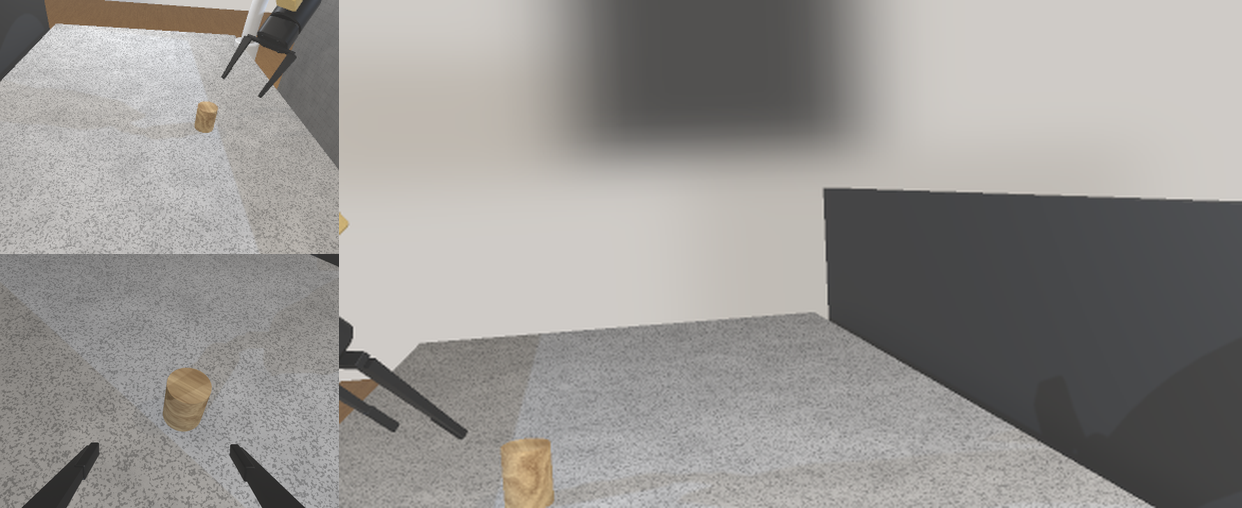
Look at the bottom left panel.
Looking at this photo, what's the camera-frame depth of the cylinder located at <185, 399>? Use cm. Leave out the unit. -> 22.3
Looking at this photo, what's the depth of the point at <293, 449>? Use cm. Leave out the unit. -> 25.9
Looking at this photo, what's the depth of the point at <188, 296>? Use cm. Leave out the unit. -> 40.6
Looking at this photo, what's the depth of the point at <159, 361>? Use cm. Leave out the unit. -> 31.7
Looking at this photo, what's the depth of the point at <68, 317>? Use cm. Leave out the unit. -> 35.1
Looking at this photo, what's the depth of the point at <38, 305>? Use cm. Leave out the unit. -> 36.1
